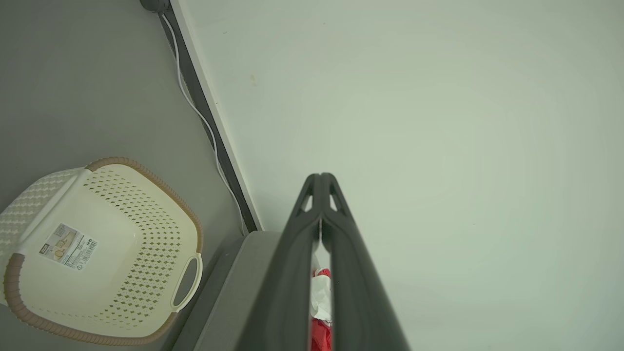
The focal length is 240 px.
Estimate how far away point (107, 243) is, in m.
0.418
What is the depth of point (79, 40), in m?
0.374
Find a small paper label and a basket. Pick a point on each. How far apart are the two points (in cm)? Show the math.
Small paper label: at (68, 247), depth ≈ 35.5 cm
Basket: at (100, 229), depth ≈ 40.5 cm
Difference in the image plane ≈ 2.2 cm
Depth difference = 40.5 − 35.5 = 5.0 cm
Total distance = √(difference in the image plane² + depth difference²) = √(2.2² + 5.0²) = 5.5 cm
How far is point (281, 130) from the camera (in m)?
0.663
